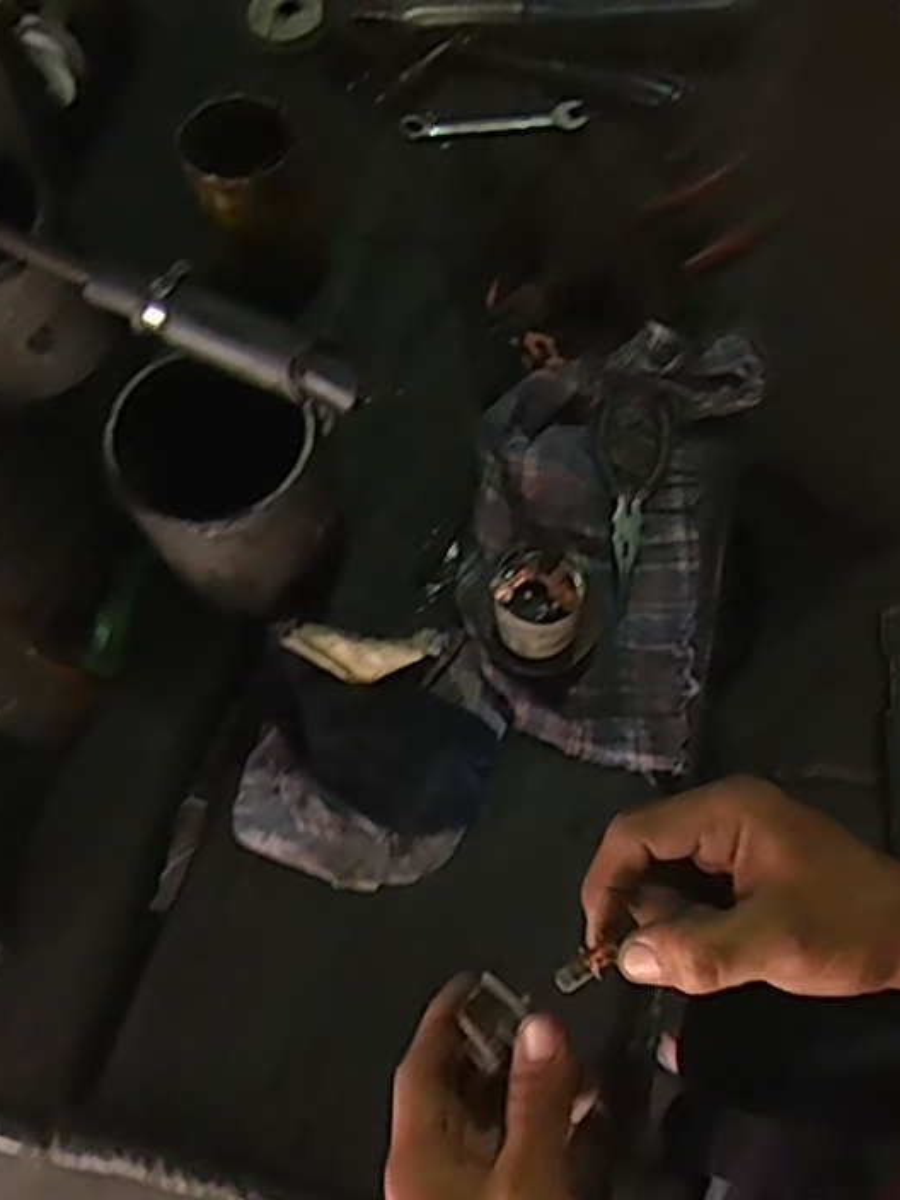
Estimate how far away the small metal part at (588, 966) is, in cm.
35.0
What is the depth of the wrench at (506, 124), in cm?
74.6
